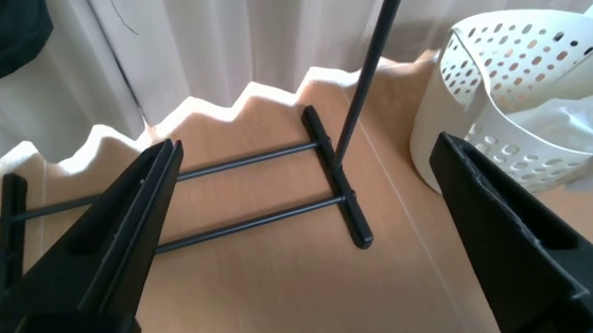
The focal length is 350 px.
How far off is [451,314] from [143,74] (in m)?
0.866

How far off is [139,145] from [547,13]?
1028 millimetres

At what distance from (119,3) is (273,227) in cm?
56.0

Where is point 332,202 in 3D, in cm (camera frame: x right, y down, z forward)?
(8.7, 8.7, 84.5)

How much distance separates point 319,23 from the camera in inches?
35.30

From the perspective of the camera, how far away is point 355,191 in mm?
888

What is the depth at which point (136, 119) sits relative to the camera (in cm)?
87.0

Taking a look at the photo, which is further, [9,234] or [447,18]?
[447,18]

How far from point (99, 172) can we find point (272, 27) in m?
0.572

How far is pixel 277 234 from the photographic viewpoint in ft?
2.668

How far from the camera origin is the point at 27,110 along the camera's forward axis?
2.311ft

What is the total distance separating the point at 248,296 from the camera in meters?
0.738

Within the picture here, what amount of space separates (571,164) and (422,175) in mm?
321

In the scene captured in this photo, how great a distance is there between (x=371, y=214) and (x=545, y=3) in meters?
0.809

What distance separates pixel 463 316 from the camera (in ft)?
2.447

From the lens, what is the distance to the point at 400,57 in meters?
1.053

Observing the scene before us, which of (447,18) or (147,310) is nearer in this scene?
(147,310)

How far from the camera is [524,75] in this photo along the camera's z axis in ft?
2.934

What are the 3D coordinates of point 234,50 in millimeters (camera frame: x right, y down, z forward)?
(-153, -289, 853)

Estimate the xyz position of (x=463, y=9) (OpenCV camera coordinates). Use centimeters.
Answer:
(45.1, -42.8, 95.0)

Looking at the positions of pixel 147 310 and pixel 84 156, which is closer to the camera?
pixel 147 310
